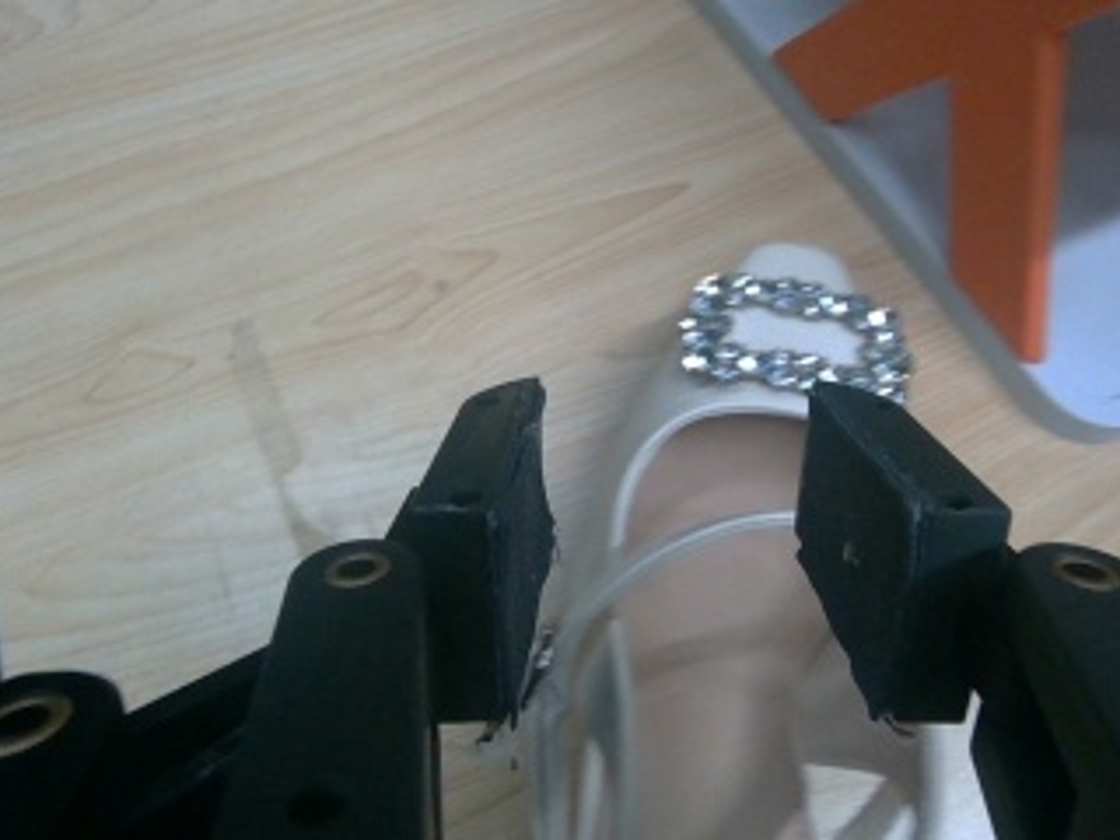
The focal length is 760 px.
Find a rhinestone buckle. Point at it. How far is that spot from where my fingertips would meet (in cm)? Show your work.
Where the fingertips would meet: pixel (670, 470), depth ≈ 11.4 cm
Rhinestone buckle: pixel (726, 362), depth ≈ 18.4 cm
Ahead = object depth − fingertip depth = 18.4 − 11.4 = 7.0 cm
Right of the fingertips ≈ 2.0 cm
Down from the fingertips ≈ -2.2 cm
Total distance = √(ahead² + right² + down²) = √(7.0² + 2.0² + (-2.2)²) = 7.6 cm
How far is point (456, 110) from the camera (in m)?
0.279
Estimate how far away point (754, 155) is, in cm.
27.4
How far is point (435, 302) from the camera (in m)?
0.242
